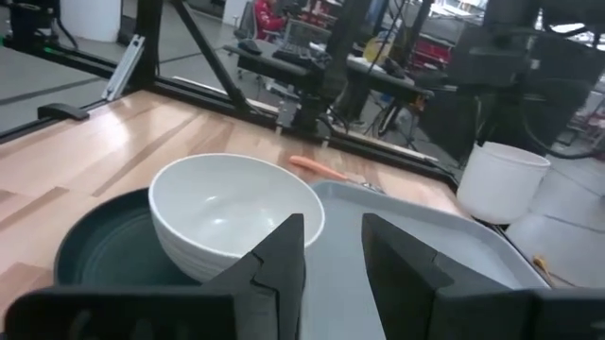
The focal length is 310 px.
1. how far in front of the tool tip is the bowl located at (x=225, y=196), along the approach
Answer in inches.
Approximately 7.8 in.
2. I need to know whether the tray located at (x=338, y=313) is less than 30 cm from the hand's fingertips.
Yes.
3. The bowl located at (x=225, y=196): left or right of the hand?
Left, as far as I can tell.
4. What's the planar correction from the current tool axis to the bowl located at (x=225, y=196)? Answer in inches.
Shift 3.6 in left and 3.2 in down.
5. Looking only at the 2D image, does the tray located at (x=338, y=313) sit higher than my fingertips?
No.
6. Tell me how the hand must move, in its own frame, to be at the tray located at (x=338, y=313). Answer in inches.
Shift 0.9 in right, 6.9 in down and 5.3 in forward.
